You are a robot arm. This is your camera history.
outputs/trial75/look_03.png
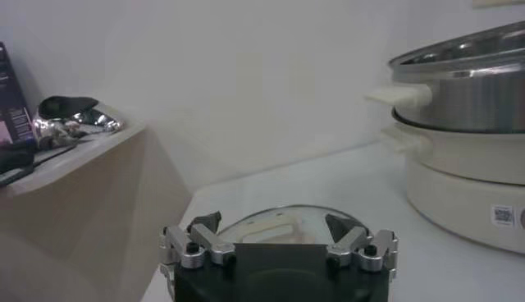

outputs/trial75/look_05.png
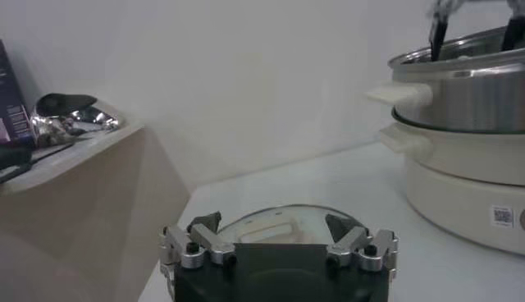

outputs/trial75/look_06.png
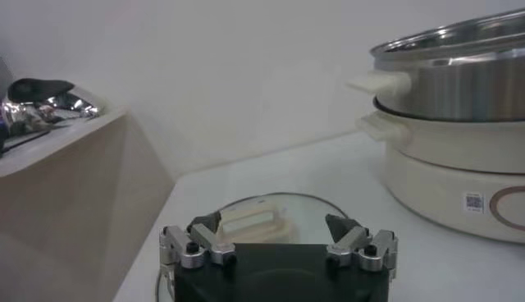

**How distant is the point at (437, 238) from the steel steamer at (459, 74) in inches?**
I get 7.6 inches.

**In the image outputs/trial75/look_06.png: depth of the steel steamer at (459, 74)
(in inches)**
9.8 inches from the camera.

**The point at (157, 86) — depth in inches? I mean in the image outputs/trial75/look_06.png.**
Its depth is about 25.1 inches.

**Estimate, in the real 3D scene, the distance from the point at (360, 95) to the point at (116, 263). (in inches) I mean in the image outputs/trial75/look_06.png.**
Straight line: 33.9 inches.

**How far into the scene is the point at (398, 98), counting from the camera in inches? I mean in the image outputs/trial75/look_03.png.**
11.9 inches or so.

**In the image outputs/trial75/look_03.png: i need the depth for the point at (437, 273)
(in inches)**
Roughly 11.8 inches.

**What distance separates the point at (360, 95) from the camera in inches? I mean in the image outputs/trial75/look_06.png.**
Maybe 25.8 inches.

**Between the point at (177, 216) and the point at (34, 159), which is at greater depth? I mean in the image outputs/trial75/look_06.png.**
It's the point at (177, 216).

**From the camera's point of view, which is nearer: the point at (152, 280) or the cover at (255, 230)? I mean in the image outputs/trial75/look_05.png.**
Closer: the cover at (255, 230)

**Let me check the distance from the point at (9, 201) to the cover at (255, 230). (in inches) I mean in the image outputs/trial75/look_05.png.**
31.9 inches

